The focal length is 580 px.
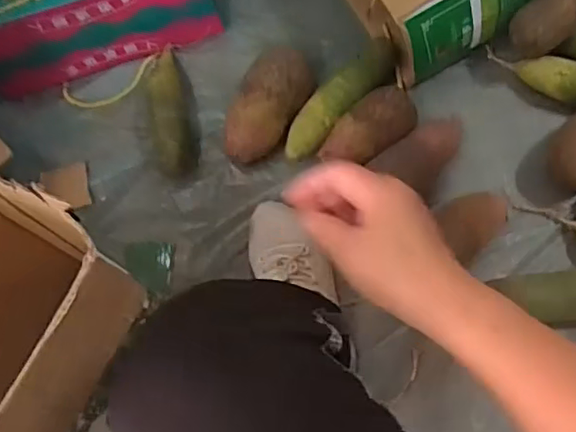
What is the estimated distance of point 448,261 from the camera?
32.1 centimetres

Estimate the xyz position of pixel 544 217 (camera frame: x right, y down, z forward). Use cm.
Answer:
(32.9, 0.2, 72.4)

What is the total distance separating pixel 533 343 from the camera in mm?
286

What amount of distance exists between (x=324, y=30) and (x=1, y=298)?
0.574 meters

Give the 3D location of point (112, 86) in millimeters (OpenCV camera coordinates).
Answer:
(-256, -190, 870)

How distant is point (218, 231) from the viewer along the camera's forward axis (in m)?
0.777

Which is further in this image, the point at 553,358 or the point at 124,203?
the point at 124,203

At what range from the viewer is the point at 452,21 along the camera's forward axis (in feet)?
2.362

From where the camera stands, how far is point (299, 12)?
87.5 centimetres

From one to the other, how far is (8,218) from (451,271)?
1.189ft

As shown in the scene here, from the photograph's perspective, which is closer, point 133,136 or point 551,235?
point 551,235

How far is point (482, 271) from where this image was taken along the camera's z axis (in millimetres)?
713

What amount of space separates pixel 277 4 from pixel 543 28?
38.6cm

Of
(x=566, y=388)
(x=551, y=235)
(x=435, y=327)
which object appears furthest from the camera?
(x=551, y=235)

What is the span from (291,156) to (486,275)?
0.296 metres

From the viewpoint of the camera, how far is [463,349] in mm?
300

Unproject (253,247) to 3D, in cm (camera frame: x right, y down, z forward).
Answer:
(-4.2, 3.8, 71.3)

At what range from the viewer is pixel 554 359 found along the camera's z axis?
0.279 meters

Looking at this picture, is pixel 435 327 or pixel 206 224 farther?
pixel 206 224

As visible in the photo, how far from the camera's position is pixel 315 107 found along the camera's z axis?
30.13 inches

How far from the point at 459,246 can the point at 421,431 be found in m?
0.222

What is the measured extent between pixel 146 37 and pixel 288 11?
0.690ft

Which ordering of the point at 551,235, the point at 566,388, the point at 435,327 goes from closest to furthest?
1. the point at 566,388
2. the point at 435,327
3. the point at 551,235
